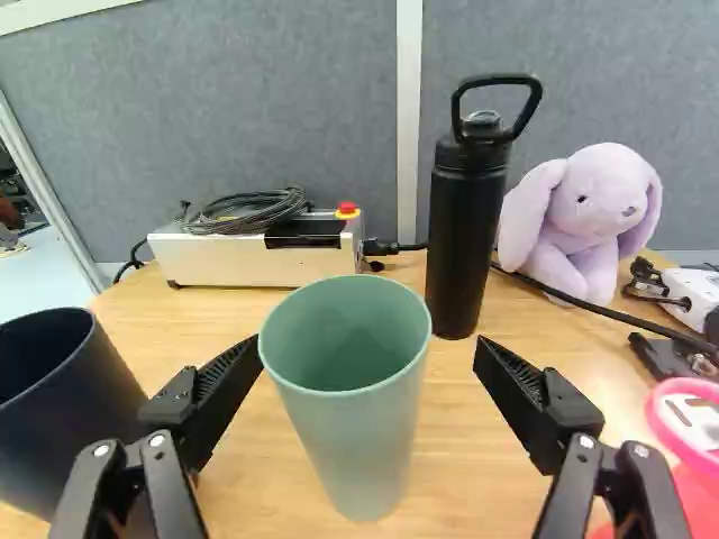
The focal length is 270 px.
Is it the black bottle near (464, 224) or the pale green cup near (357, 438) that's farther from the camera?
Probably the black bottle.
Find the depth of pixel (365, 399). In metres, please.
Roughly 0.103 metres.
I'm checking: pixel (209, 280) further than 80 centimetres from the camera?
No
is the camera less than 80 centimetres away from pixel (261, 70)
Yes
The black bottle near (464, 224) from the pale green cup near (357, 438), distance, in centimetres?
Approximately 20.6 centimetres.
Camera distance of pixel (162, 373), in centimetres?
Looks like 30.8 centimetres.
